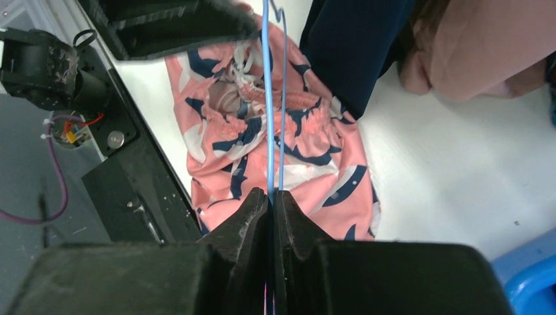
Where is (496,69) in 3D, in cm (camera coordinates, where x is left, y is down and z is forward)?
(-17.3, -6.8, 21.8)

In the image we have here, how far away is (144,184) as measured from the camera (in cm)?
43.9

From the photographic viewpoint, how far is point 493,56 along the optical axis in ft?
0.686

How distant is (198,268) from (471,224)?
16.53 inches

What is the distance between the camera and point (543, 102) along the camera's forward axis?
359 millimetres

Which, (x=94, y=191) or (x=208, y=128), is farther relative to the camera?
(x=94, y=191)

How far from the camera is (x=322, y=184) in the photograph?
1.052 feet

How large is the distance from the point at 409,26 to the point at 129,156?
44.2 centimetres

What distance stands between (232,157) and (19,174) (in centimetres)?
40.3

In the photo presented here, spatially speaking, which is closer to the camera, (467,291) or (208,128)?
(467,291)

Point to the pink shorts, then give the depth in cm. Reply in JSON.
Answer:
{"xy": [295, 157], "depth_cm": 33.7}

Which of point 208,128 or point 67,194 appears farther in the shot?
point 67,194

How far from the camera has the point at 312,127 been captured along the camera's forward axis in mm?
327

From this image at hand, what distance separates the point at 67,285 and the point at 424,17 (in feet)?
1.137

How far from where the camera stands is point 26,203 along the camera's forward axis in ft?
1.550

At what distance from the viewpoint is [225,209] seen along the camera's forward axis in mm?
346

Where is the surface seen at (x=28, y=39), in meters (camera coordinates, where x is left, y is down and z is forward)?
(0.292, -0.138, 0.330)

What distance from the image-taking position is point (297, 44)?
0.425 m
